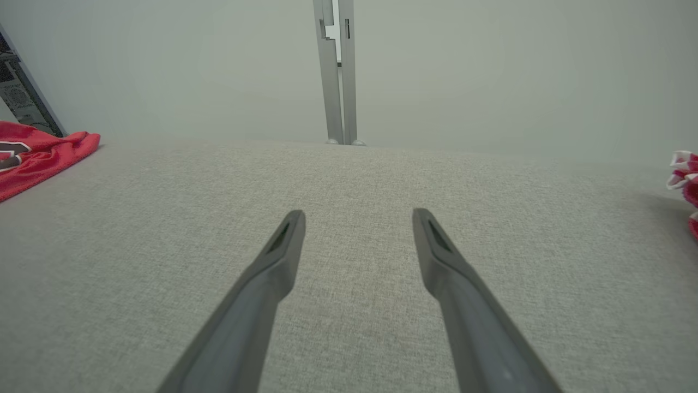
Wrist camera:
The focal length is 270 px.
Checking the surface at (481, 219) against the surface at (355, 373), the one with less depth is the surface at (355, 373).
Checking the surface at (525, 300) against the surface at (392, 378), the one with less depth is the surface at (392, 378).
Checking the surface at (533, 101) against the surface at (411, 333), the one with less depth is the surface at (411, 333).
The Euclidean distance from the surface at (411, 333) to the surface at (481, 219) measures 4.8 inches.
